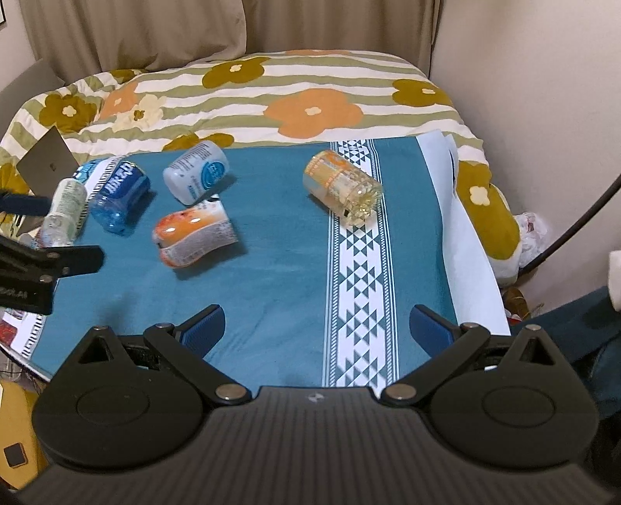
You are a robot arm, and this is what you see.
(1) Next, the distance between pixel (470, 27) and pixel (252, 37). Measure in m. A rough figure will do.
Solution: 0.99 m
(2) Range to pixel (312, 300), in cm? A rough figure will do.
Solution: 29 cm
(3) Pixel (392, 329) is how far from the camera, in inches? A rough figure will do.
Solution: 11 in
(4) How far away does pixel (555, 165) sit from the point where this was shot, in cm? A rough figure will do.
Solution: 53 cm
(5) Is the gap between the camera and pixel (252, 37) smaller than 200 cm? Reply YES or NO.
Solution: YES
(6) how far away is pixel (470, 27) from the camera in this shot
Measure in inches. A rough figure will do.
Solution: 29 in
